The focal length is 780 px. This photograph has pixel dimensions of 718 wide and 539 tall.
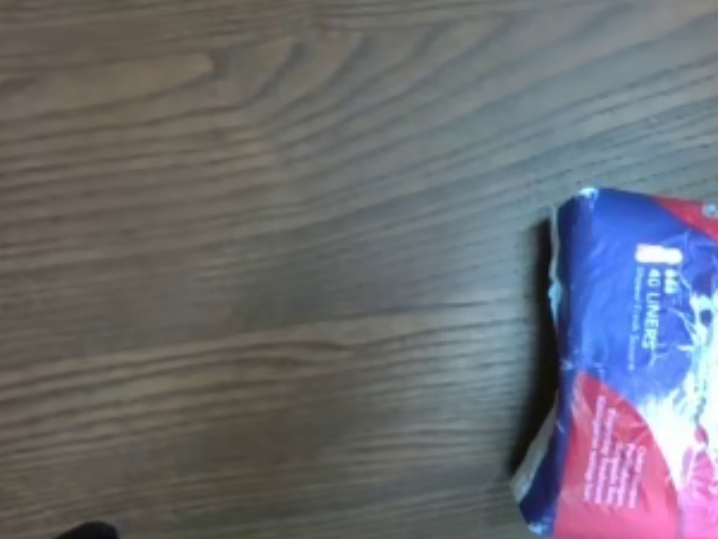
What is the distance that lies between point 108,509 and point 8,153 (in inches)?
6.16

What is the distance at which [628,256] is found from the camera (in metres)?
0.273

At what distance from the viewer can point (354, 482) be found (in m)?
0.334

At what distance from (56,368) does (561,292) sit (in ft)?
0.704

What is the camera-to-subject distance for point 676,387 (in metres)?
0.261

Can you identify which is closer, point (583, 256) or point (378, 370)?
point (583, 256)

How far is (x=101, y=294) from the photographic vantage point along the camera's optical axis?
356 millimetres

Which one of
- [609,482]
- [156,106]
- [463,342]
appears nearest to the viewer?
[609,482]

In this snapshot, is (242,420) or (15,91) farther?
(15,91)

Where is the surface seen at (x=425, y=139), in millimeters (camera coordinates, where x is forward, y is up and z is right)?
(345, 57, 30)

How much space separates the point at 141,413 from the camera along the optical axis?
13.73 inches

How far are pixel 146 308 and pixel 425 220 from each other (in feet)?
0.406

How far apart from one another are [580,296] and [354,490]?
131mm

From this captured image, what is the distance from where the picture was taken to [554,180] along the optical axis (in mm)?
336

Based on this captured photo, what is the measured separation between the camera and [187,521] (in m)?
0.342

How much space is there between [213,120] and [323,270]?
81 mm

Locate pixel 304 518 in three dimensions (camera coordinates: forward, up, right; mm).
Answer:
(336, -106, -22)

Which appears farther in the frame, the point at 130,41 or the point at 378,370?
the point at 130,41

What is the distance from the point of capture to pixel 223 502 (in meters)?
0.341

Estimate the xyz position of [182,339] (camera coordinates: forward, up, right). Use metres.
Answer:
(0.350, -0.030, -0.072)

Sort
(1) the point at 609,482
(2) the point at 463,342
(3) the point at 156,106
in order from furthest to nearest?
(3) the point at 156,106
(2) the point at 463,342
(1) the point at 609,482

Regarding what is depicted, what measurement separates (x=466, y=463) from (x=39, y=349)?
0.186m

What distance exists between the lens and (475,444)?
32.9cm
